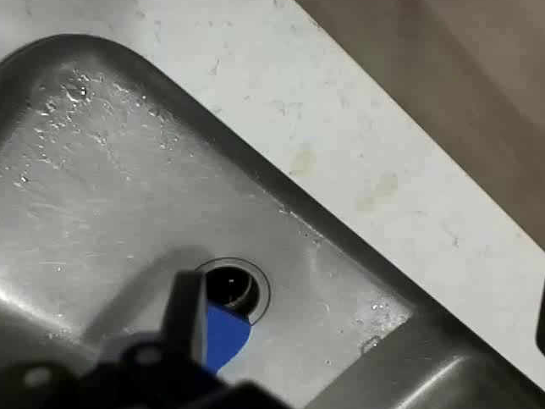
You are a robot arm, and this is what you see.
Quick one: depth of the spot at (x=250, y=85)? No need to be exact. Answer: 43 centimetres
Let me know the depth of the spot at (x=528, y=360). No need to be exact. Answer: 60 centimetres
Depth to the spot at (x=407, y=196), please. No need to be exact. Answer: 49 centimetres
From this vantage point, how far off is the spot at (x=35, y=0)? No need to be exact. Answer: 37 centimetres
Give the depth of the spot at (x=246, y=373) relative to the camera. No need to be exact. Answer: 63 centimetres
